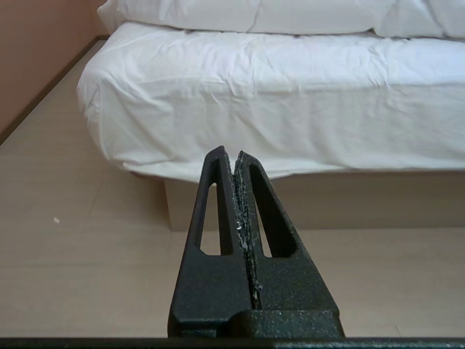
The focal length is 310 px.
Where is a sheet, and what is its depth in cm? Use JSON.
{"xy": [359, 101], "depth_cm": 68.6}
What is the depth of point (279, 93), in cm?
68.5
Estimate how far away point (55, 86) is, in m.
1.934
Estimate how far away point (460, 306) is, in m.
0.836
